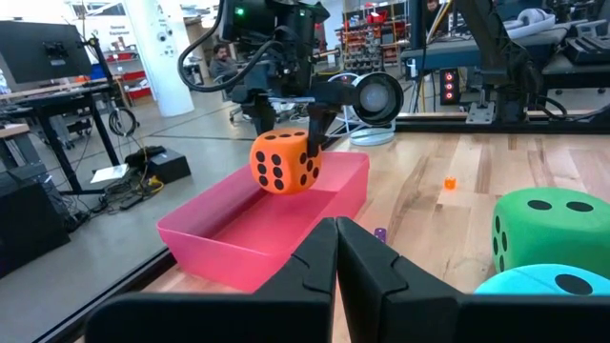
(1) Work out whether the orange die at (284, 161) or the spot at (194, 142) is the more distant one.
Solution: The spot at (194, 142).
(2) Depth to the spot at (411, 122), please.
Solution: ~73.6 cm.
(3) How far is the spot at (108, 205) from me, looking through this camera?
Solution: ~278.4 cm.
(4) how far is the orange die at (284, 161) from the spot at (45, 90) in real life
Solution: ~324.0 cm.
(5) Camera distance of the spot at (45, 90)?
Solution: ~264.1 cm.
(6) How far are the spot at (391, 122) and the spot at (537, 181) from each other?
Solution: ~33.9 cm.
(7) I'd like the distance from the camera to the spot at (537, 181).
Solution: ~44.3 cm.
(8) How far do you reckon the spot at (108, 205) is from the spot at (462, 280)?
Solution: ~317.3 cm.
